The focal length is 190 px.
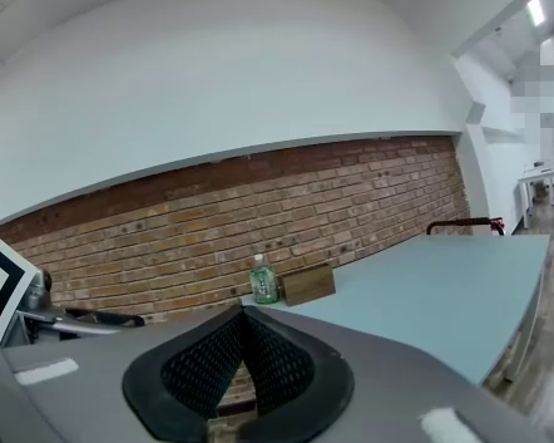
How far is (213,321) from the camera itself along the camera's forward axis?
0.284ft

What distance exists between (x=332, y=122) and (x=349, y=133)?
102 mm

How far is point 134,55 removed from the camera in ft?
1.993

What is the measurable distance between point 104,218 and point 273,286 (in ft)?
2.813

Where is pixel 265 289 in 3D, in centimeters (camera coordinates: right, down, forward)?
(-4.1, 25.9, 70.0)

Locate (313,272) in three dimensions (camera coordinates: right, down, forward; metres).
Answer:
(0.135, 0.184, 0.672)

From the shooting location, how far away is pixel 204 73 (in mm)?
704

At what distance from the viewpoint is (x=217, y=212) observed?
83.3cm

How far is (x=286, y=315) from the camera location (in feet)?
0.325

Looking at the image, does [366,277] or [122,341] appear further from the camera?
[366,277]

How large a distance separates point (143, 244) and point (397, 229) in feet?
4.618

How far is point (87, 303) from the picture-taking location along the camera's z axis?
0.629 metres

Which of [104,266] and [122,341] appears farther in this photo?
[104,266]

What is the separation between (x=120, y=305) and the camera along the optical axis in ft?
2.245

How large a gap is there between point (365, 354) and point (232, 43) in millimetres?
1229

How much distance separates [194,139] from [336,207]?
0.762 metres

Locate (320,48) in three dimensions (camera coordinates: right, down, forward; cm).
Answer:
(29.7, -101.1, 87.9)

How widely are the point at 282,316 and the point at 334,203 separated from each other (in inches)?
37.31

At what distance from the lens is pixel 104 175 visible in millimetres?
583

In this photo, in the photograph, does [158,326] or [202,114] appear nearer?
[158,326]

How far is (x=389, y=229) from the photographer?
1076mm
